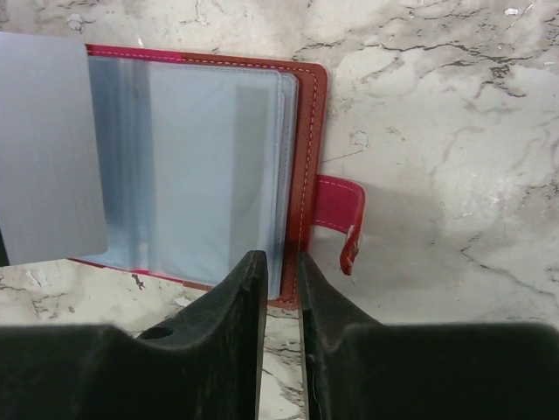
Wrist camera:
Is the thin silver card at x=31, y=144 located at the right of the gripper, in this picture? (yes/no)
No
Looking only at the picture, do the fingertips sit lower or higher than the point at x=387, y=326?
Higher
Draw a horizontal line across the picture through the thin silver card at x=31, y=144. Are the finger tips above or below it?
Below
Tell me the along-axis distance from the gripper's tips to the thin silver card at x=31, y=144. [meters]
0.02
